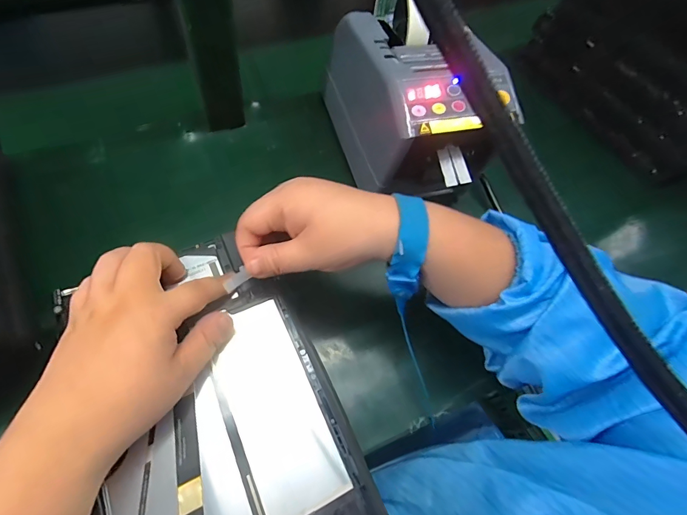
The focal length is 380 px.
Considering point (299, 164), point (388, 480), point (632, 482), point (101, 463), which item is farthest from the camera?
point (299, 164)

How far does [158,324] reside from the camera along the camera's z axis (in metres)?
0.21

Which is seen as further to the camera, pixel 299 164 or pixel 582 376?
pixel 299 164

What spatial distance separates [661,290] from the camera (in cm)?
28.0

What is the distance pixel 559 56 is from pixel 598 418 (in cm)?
45.3

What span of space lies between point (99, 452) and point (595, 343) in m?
0.28

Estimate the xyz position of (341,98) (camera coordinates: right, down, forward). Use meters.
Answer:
(-0.004, -0.170, 0.388)

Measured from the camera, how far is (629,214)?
0.56m

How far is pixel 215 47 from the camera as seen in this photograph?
31.3cm

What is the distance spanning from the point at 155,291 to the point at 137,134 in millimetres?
269

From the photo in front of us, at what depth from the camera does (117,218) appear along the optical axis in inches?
13.22

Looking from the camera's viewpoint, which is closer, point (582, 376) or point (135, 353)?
point (135, 353)

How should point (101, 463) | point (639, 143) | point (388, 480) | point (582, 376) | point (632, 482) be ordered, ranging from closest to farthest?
point (101, 463) → point (632, 482) → point (582, 376) → point (388, 480) → point (639, 143)

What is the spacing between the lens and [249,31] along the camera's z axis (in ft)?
3.93

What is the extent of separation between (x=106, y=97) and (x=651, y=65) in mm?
674

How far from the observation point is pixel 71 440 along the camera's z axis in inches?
6.82

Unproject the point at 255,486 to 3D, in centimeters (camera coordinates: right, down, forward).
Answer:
(-5.3, 13.3, 22.7)

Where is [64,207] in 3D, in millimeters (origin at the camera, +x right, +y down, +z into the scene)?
(-258, -46, 322)

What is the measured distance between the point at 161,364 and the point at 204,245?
0.10 metres

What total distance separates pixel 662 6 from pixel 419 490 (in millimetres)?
533

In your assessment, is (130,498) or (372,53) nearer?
(130,498)

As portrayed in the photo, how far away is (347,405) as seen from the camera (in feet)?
0.99

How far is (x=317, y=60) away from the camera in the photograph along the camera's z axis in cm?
47.8
